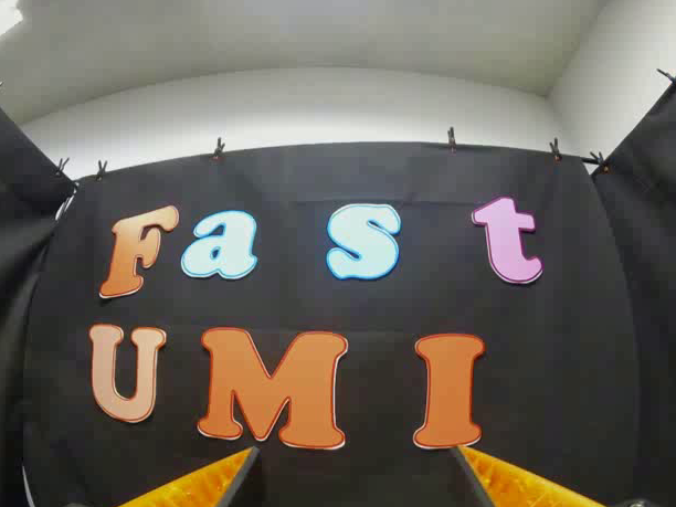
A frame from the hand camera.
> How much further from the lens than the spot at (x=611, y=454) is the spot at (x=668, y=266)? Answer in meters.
0.109
